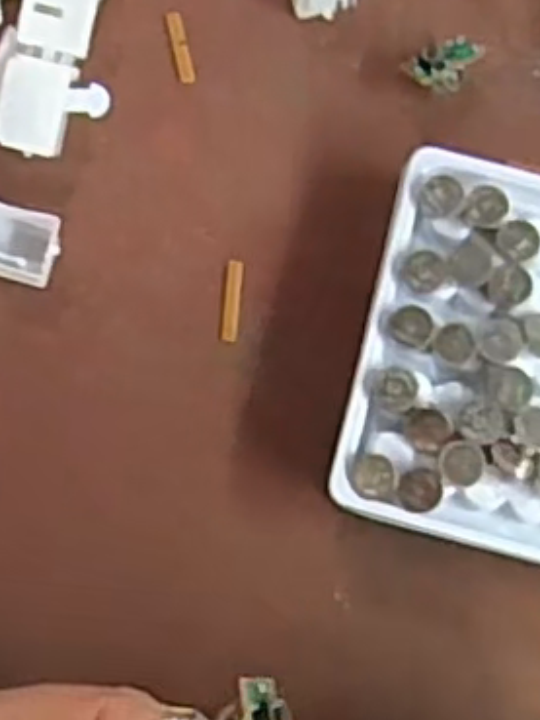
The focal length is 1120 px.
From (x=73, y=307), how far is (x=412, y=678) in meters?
0.13

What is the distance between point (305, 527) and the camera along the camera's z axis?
294 millimetres

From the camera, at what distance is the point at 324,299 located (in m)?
0.30

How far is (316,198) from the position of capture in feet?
1.01

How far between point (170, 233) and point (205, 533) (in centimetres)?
8.1

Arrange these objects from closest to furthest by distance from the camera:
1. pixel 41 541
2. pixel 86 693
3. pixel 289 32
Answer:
pixel 86 693, pixel 41 541, pixel 289 32

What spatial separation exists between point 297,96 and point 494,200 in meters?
0.07

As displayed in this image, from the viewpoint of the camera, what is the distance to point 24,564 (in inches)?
11.27

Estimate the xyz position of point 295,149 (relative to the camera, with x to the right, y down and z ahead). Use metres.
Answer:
(0.007, -0.059, 0.311)

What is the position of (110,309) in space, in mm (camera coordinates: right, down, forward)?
(-43, -14, 300)

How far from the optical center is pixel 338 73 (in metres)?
0.32

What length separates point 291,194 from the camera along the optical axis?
12.16 inches

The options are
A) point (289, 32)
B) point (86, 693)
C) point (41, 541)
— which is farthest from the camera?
point (289, 32)

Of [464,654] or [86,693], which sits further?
[464,654]

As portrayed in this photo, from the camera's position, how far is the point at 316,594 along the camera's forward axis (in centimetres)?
29.2

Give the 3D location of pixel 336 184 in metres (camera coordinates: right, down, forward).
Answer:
(0.018, -0.049, 0.310)

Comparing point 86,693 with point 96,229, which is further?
point 96,229

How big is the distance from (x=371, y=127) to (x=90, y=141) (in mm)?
79

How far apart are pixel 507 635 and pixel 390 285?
94mm

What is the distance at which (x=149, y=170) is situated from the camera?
30.9 centimetres

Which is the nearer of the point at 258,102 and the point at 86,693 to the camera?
the point at 86,693

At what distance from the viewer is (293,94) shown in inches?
12.35

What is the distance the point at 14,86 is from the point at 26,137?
14 mm
